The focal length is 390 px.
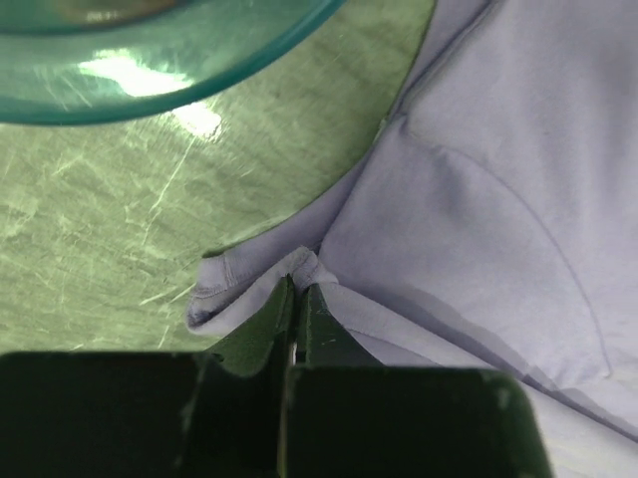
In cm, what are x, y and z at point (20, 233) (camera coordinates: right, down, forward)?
(-13.7, -0.4, 17.8)

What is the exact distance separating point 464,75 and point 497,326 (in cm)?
14.0

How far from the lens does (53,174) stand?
16.4 cm

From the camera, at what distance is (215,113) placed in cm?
15.4

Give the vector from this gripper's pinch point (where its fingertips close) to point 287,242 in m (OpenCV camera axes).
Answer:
(-0.008, -0.017, 0.037)

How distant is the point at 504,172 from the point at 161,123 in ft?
0.478

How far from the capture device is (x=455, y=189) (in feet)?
0.564

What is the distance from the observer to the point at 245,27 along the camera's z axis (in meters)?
0.068

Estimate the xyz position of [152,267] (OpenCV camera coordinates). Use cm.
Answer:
(-8.2, 1.3, 19.3)

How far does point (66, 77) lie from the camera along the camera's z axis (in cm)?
6.9

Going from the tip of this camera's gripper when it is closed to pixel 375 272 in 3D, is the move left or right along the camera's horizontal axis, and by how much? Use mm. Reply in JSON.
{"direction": "right", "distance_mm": 34}

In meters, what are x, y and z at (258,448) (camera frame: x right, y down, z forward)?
(-0.010, 0.033, 0.063)

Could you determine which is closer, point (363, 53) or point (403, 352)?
point (363, 53)

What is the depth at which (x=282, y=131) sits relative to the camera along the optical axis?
16.0 cm

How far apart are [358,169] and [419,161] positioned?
0.026 metres

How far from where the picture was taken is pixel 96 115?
0.240 ft

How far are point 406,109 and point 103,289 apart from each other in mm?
170

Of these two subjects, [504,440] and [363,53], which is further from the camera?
[363,53]

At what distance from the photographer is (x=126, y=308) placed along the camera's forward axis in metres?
0.207

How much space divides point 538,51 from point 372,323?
136 mm

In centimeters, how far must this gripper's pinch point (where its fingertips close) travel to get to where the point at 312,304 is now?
3.6

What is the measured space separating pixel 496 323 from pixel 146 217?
0.627 feet

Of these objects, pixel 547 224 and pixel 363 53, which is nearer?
pixel 363 53

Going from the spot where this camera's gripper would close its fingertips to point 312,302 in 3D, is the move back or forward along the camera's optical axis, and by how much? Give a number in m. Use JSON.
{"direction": "back", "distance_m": 0.034}

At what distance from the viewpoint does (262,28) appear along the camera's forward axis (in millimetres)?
68

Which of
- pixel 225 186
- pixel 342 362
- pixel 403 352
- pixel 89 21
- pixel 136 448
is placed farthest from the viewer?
pixel 403 352

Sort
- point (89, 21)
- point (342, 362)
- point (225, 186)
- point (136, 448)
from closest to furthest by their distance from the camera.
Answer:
point (136, 448)
point (342, 362)
point (89, 21)
point (225, 186)
